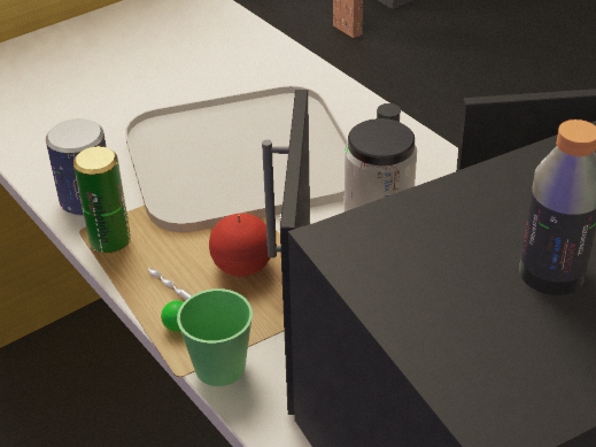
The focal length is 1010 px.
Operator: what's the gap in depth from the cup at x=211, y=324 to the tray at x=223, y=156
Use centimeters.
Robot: 30 cm behind.
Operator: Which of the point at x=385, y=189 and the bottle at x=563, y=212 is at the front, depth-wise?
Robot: The bottle at x=563, y=212 is nearer the lens.
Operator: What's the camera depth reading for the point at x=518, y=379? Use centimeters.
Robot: About 77 cm.
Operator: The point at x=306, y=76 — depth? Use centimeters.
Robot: 160 cm from the camera.
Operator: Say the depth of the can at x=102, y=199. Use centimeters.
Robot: 122 cm or so.
